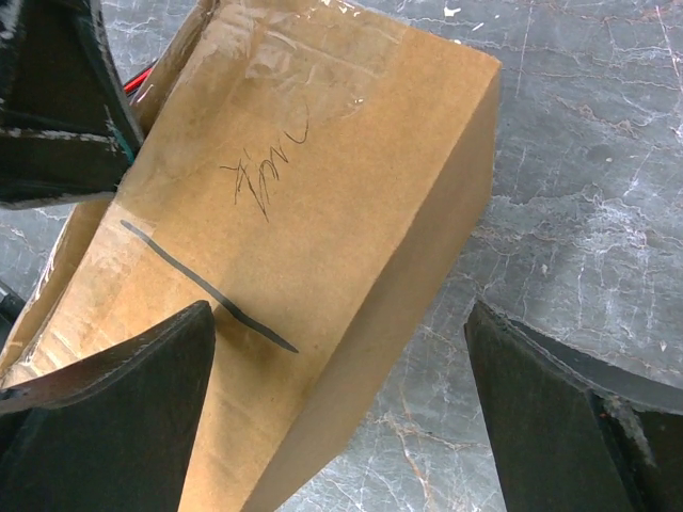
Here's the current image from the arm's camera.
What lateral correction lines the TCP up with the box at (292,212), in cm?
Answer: 1.6 cm to the left
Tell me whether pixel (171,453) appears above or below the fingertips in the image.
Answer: below
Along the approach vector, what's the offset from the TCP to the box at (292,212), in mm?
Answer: about 26 mm
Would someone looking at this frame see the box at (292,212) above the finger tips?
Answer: yes
